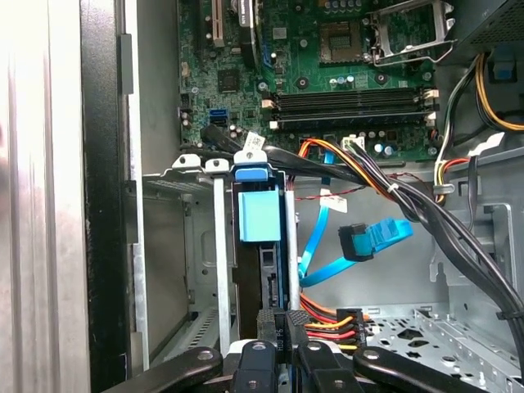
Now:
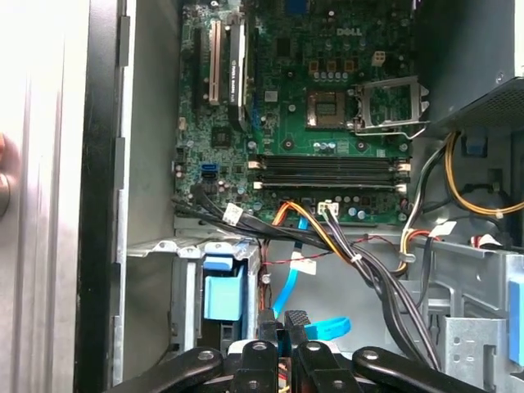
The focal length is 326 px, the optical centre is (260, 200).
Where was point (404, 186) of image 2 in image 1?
[433, 113]
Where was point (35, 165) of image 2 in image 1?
[25, 132]
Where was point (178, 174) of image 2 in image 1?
[185, 123]
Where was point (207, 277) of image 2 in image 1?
[239, 193]
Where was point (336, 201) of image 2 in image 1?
[360, 135]
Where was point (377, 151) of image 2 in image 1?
[398, 82]
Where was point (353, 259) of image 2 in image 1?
[390, 189]
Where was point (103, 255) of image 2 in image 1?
[115, 170]
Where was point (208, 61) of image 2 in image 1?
[208, 1]
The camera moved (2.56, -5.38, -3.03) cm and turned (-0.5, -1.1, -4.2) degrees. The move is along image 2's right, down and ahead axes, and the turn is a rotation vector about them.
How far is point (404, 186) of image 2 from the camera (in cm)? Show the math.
Match in image 1: (433, 113)
Lens distortion: small
With the camera's turn undone = (433, 113) rotated by (0.5, 1.1, 4.2) degrees = (448, 122)
Shift in y = 122 − 186 = -64 px
Pixels from centre = 122 − 200 = -78 px
Depth = (focal length × move down − pixels from centre × move ahead) / shift = (326 × (-5.38) − (-78) × (-3.03)) / (-64) = (-1753.88 − 236.34) / (-64) = -1990.22 / (-64) = 31.1 cm
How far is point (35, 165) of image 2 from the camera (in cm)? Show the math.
Match in image 1: (25, 132)
Lens distortion: small
With the camera's turn undone = (25, 132) rotated by (0.5, 1.1, 4.2) degrees = (40, 113)
Shift in y = 113 − 165 = -52 px
Pixels from centre = 113 − 200 = -87 px
Depth = (focal length × move down − pixels from centre × move ahead) / shift = (326 × (-5.38) − (-87) × (-3.03)) / (-52) = (-1753.88 − 263.61) / (-52) = -2017.49 / (-52) = 38.8 cm
